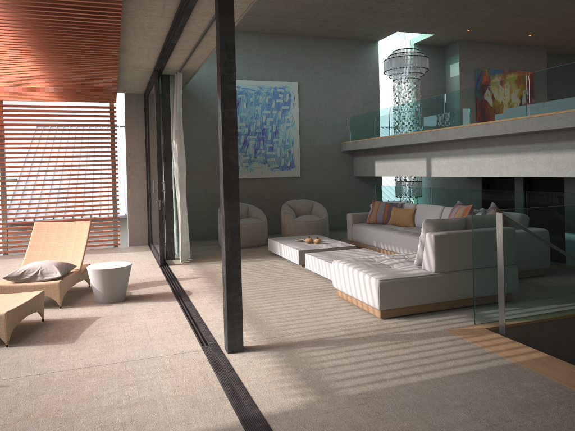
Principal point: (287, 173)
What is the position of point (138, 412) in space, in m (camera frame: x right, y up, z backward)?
(-0.87, -1.40, -2.90)

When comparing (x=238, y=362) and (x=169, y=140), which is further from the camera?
(x=169, y=140)

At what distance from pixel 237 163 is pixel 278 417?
1.79 m

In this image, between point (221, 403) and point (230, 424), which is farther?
point (221, 403)

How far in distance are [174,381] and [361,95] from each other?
29.3ft

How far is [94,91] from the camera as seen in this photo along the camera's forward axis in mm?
8211

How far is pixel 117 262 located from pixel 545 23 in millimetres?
9627

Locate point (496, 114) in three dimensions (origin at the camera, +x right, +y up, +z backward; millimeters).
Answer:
(2912, 826, -6927)

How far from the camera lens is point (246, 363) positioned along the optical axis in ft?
11.6

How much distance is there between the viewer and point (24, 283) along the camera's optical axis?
17.1 feet

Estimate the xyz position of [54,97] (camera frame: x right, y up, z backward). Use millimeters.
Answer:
(-4100, 1335, -8719)

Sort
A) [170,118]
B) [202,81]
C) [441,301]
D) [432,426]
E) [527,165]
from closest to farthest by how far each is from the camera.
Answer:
[432,426]
[441,301]
[527,165]
[170,118]
[202,81]

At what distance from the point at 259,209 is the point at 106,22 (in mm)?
5606

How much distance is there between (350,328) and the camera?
14.0ft

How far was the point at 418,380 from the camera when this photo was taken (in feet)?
10.5

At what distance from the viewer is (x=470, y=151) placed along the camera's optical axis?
7.56 meters

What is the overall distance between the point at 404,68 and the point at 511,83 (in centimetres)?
443

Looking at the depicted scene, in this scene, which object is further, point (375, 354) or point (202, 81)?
point (202, 81)

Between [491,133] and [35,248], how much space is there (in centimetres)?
605

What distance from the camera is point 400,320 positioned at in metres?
4.46

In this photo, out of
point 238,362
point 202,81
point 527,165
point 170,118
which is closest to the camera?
point 238,362

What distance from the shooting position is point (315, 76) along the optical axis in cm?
1093

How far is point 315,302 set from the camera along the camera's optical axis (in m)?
5.15
